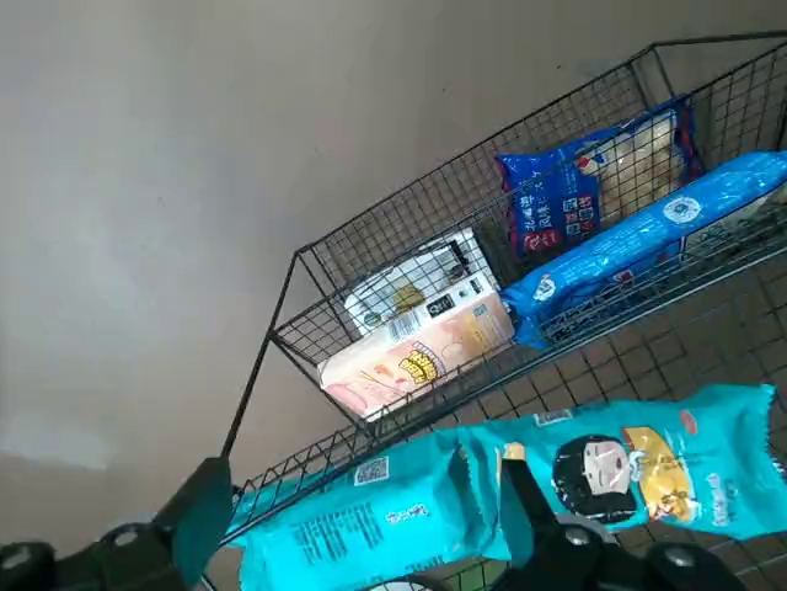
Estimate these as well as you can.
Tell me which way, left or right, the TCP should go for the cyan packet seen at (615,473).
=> Right.
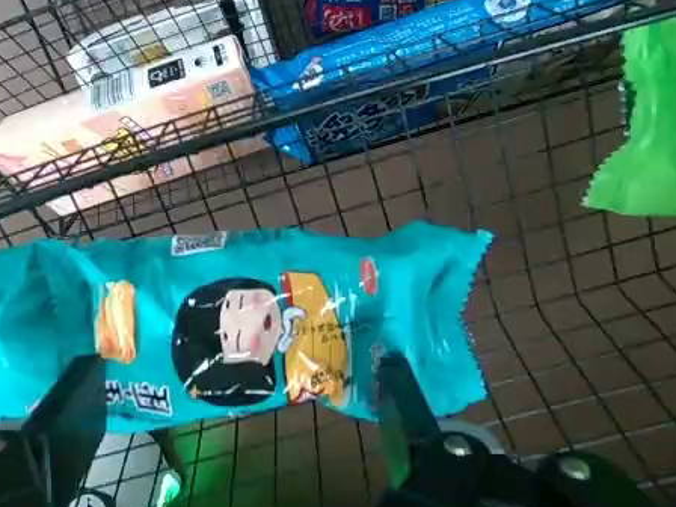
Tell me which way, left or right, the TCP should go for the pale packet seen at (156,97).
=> Left.
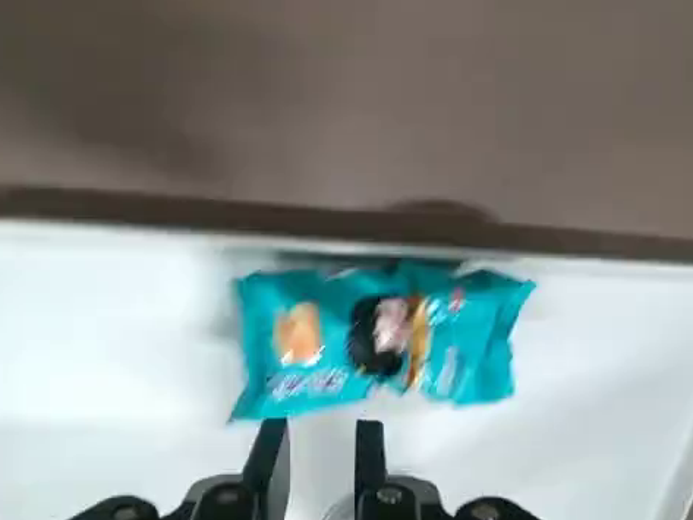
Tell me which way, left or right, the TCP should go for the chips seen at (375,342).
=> Right.
